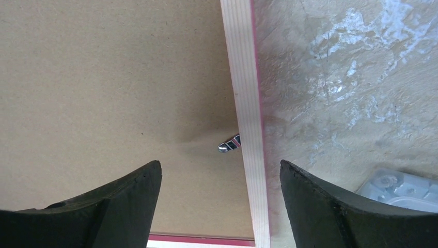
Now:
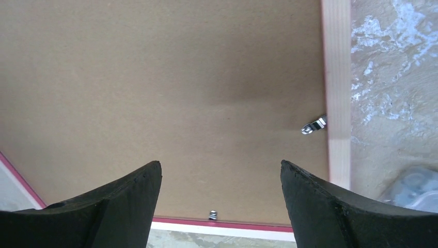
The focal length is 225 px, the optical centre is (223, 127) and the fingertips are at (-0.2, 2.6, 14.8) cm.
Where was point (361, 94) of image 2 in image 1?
[344, 97]
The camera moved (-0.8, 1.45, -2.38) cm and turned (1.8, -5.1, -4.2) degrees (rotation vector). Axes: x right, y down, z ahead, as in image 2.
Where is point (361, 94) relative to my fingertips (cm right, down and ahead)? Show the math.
In image 1: (344, 97)
Lens distortion: small
Without the rotation = (344, 97) rotated by (-1.8, 5.1, 4.2) degrees = (372, 113)
Parallax in y = 113 − 94 = 19 px
Pixels from centre = 113 − 127 = -14 px
Depth = (focal length × move down − pixels from centre × move ahead) / parallax = (225 × 1.45 − (-14) × (-2.38)) / 19 = (326.25 − 33.32) / 19 = 292.93 / 19 = 15.4 cm
Right of the camera ≈ 9.6 cm
Down from the camera ≈ -2.3 cm
Offset = (right, down, depth) − fingertips = (9.6, -2.3, 15.4) − (-0.2, 2.6, 14.8) = (9.8, -4.9, 0.6) cm
Between the fingers? no
